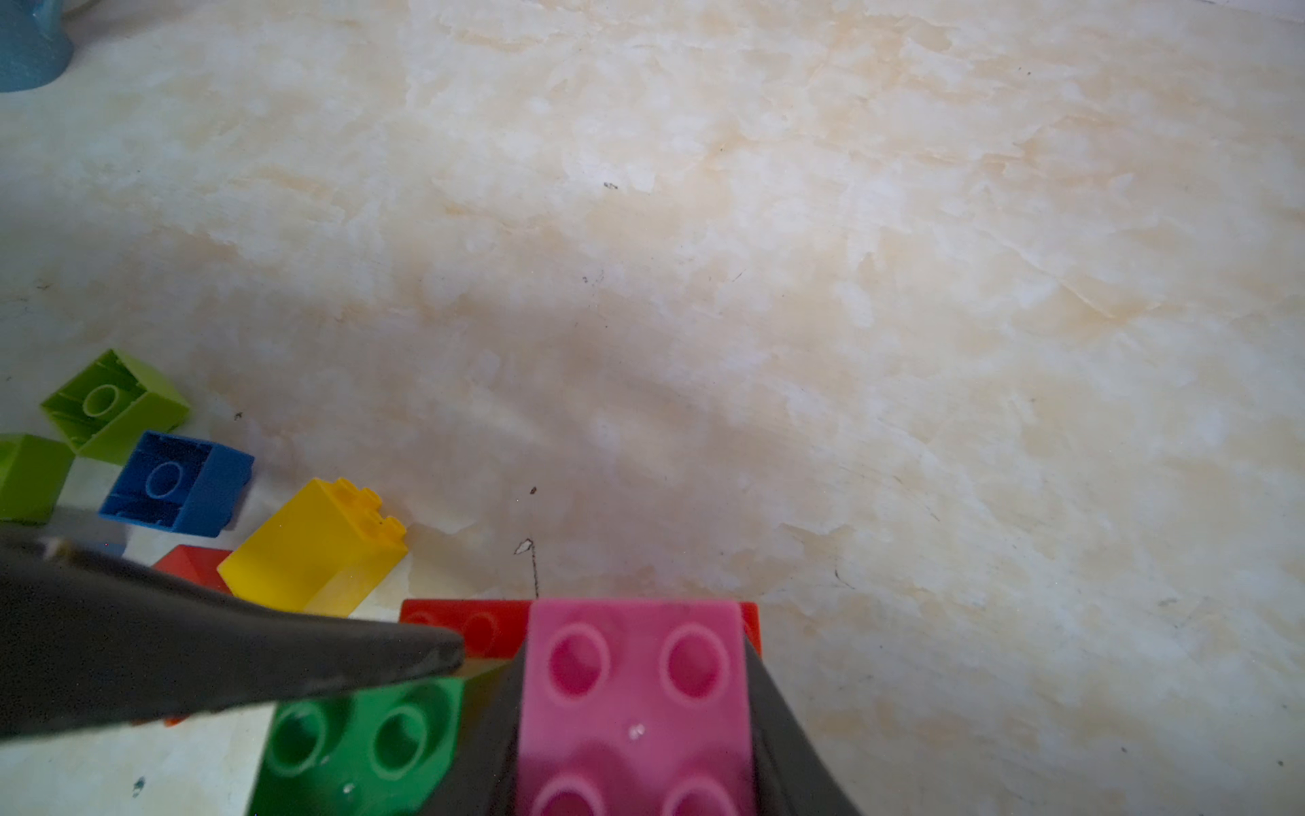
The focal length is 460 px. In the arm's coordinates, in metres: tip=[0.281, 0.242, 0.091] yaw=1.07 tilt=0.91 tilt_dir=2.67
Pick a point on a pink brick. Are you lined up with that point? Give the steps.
Pink brick: at (635, 706)
Going straight down, the gripper lands at: (638, 653)
Error right in the picture ≈ 0.000 m
Error up in the picture ≈ -0.004 m
Picture right, in the arm's axes = (cos(yaw), sin(yaw)) = (cos(1.07), sin(1.07)) = (0.480, 0.877)
Picture up, in the arm's axes = (-sin(yaw), cos(yaw)) = (-0.877, 0.480)
Move = error right × picture right + error up × picture up = 0.000 × (0.480, 0.877) + (-0.004) × (-0.877, 0.480) = (0.004, -0.002) m
Goal = tip + move = (0.281, 0.242) + (0.004, -0.002) = (0.285, 0.240) m
Length of the move = √(0.004² + (-0.002)²) = 0.004 m
Lined up (within 0.02 m)? 0.004 < 0.02, so yes
